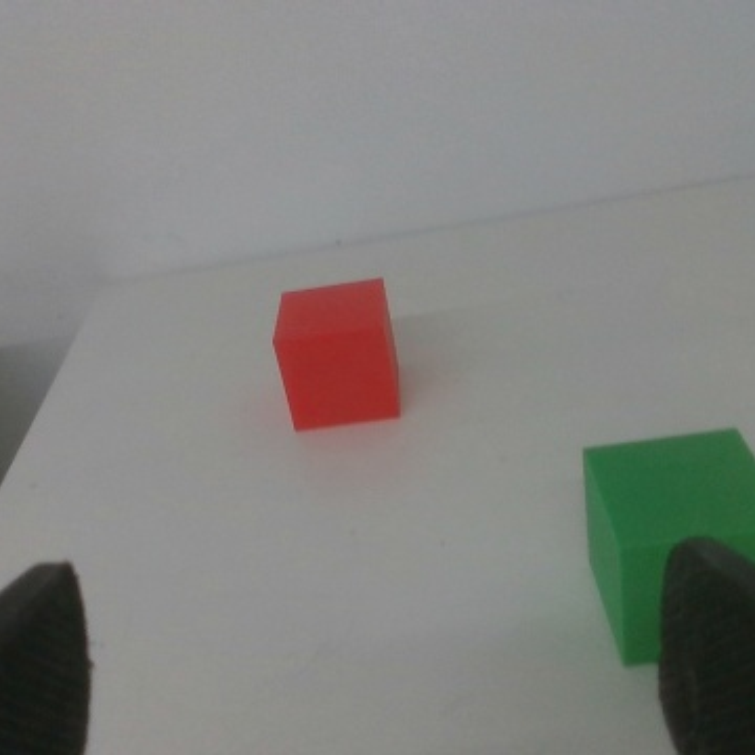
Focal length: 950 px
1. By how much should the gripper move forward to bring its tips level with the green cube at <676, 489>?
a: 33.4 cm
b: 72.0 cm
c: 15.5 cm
c
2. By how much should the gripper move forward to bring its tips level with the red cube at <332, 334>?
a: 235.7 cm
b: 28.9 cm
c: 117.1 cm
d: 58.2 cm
b
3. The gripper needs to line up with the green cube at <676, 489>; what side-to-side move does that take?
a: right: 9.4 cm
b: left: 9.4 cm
a
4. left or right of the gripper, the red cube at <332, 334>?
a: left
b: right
a
